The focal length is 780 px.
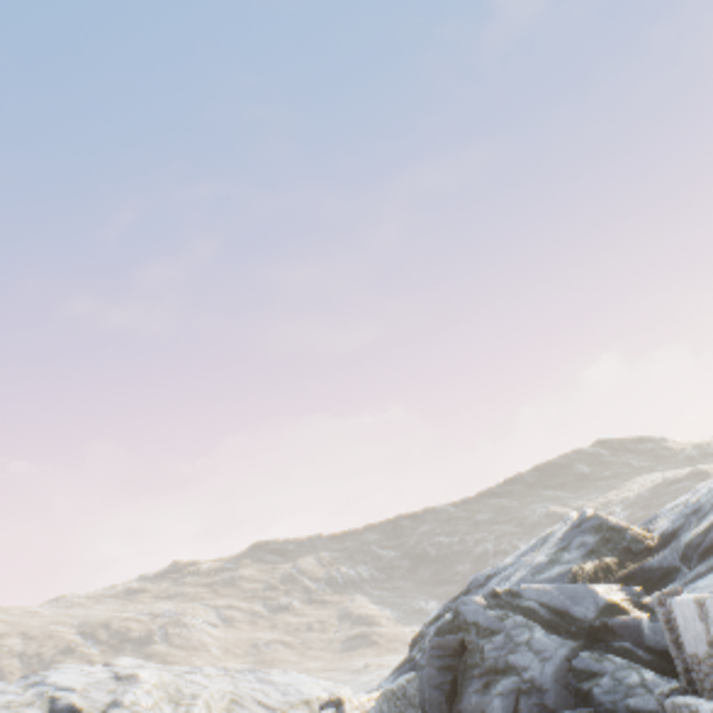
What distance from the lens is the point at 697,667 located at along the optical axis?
1725 cm

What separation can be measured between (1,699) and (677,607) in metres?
20.7

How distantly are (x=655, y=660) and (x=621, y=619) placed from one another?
137 centimetres

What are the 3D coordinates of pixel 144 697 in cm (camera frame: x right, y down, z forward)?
(-592, 1018, 2475)

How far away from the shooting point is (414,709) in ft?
79.8

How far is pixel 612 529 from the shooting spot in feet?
96.8

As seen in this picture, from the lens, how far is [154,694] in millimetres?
25353

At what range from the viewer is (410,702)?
2421cm

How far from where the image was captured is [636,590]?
74.2 ft

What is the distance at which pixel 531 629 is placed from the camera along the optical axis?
71.2ft

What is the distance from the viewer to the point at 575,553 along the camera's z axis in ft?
91.7

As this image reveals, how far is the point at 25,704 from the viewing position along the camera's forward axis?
25054mm

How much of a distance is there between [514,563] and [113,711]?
49.9 feet

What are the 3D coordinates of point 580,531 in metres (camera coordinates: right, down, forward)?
(8.83, 6.86, 29.04)

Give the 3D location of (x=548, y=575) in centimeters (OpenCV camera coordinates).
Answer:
(695, 779, 2670)
